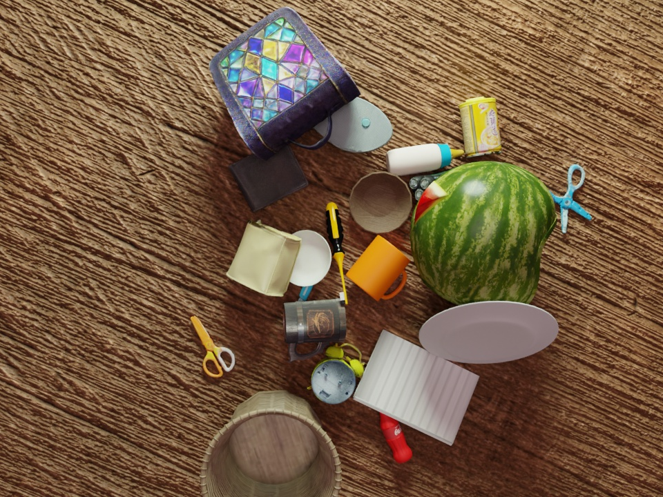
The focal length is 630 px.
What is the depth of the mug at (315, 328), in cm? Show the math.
Endpoints: (284, 329), (346, 329)
True size ≈ 11.4 cm
Apparent size = 346 − 284 = 62 px
Depth = focal length × true size / apparent size = 630 × 11.4 / 62 = 115.8 cm
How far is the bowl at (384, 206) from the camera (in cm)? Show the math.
Endpoints: (349, 202), (412, 202)
True size ≈ 11.8 cm
Apparent size = 412 − 349 = 63 px
Depth = focal length × true size / apparent size = 630 × 11.8 / 63 = 118.0 cm
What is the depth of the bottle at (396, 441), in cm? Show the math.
Endpoints: (381, 413), (403, 463)
True size ≈ 10.4 cm
Apparent size = √((403 − 381)² + (463 − 413)²) = 55 px
Depth = focal length × true size / apparent size = 630 × 10.4 / 55 = 119.1 cm
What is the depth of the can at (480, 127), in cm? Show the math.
Endpoints: (475, 97), (483, 155)
True size ≈ 10.9 cm
Apparent size = √((483 − 475)² + (155 − 97)²) = 59 px
Depth = focal length × true size / apparent size = 630 × 10.9 / 59 = 116.4 cm
